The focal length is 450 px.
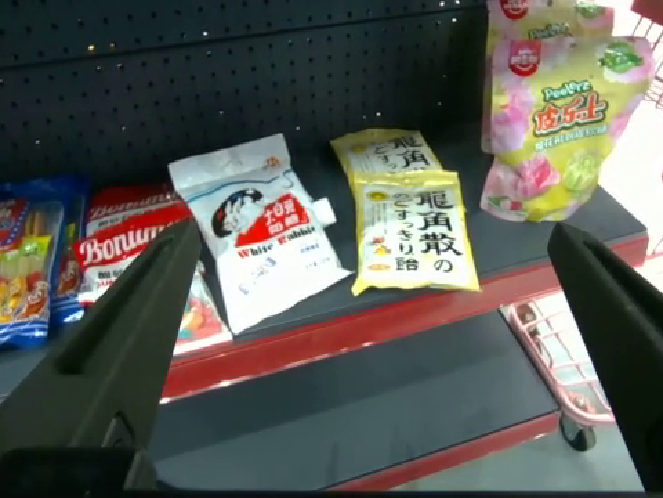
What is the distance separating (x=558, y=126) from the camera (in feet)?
1.605

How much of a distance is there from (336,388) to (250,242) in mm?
434

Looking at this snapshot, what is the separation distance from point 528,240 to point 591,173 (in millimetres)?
105

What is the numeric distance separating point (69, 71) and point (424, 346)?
0.704 meters

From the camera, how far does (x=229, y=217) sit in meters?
0.491

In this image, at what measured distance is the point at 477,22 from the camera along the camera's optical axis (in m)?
0.598

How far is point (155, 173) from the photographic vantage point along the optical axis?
0.612 meters

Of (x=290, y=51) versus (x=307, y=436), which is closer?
(x=290, y=51)

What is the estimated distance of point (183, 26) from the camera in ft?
1.657

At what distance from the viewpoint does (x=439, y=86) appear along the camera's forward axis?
648 millimetres

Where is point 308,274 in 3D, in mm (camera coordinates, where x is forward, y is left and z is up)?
(472, 23, -27)

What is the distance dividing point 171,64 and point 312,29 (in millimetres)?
170

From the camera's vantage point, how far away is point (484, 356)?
33.59 inches

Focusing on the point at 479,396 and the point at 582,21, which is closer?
the point at 582,21

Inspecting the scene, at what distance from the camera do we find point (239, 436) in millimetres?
761

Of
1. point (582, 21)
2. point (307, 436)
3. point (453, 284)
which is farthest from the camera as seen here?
point (307, 436)

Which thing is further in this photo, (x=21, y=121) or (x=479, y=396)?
(x=479, y=396)

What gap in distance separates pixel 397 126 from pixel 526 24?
0.210 meters

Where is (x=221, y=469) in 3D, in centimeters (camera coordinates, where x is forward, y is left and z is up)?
(72.8, 17.6, -35.6)

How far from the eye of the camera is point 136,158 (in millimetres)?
592

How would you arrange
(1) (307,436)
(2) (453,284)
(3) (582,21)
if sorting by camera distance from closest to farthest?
(2) (453,284) < (3) (582,21) < (1) (307,436)

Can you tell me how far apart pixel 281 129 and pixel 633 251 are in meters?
0.475

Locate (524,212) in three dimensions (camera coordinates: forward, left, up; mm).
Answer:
(544, -234, 44)
